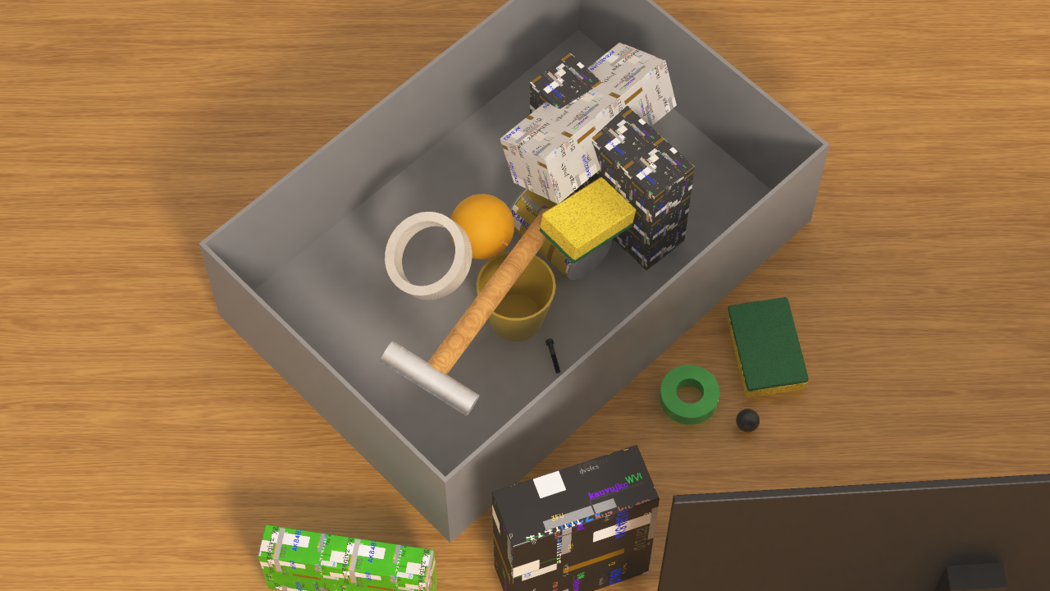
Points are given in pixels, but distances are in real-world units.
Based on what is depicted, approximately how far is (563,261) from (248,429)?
0.413 metres

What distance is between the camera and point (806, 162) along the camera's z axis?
2.307 metres

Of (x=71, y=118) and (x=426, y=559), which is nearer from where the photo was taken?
(x=426, y=559)

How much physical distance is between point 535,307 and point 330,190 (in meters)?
0.277

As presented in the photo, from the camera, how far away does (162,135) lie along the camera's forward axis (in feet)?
8.284

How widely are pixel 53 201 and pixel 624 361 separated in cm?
73.6

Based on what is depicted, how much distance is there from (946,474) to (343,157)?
30.74 inches

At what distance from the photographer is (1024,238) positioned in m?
2.456

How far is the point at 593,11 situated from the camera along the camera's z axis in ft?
8.321

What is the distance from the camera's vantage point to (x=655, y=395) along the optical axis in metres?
2.356

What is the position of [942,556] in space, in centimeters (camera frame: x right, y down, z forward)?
(39.8, 24.8, 193.9)

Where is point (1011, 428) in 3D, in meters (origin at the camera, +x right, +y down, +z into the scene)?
(0.558, 0.153, 2.336)

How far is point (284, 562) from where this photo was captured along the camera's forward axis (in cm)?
216.2

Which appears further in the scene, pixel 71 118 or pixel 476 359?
pixel 71 118

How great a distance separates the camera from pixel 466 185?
248.7cm

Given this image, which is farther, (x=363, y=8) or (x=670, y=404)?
(x=363, y=8)

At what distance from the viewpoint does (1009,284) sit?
242.6cm
